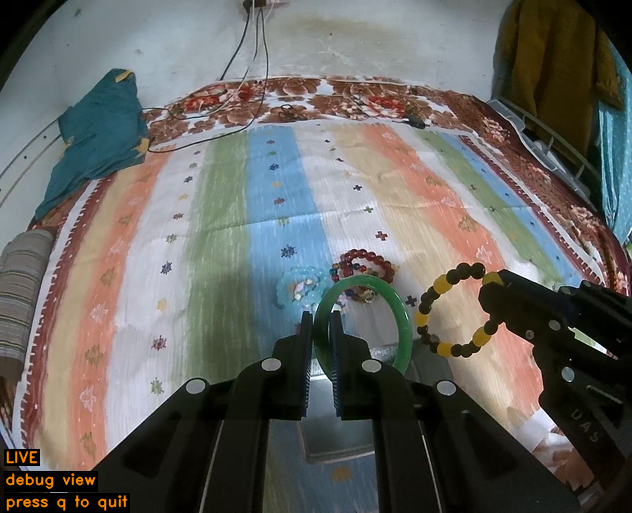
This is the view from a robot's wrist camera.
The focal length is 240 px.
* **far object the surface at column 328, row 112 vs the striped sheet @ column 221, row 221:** surface at column 328, row 112
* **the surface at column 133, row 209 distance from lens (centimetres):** 39
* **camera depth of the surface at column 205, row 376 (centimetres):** 22
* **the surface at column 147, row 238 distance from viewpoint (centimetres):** 34
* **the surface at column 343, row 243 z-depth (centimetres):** 36
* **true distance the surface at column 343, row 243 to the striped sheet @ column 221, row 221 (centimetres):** 20
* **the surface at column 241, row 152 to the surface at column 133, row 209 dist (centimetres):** 28
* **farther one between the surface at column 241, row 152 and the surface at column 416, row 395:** surface at column 241, row 152
